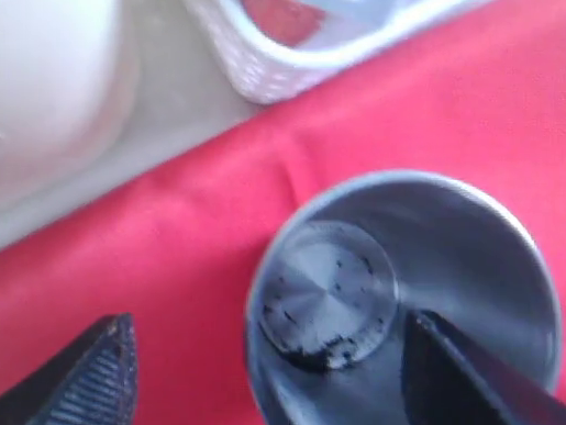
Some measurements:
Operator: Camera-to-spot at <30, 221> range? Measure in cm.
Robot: 18.9 cm.
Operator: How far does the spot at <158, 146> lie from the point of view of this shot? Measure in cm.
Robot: 19.9 cm.
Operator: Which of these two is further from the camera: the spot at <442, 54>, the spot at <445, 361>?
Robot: The spot at <442, 54>.
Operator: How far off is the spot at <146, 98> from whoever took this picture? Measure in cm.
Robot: 20.0 cm.
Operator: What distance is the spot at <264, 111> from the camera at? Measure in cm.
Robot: 19.3 cm.
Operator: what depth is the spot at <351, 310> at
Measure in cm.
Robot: 20.2 cm.
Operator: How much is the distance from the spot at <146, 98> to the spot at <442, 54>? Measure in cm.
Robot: 11.3 cm.
